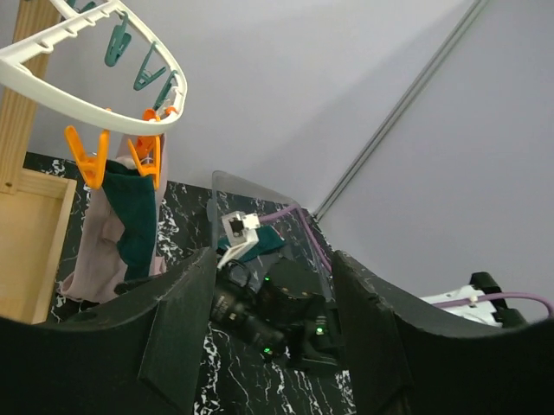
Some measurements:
**How much farther than the point at [505, 165] is the point at [254, 194] from the camera (mm)? Just the number.**
286

**what depth is the point at [224, 273] at
I need it in mm. Just the number.**
422

**What distance is there between the point at [415, 133] and the point at [254, 194] (mm)? Just the number.**
562

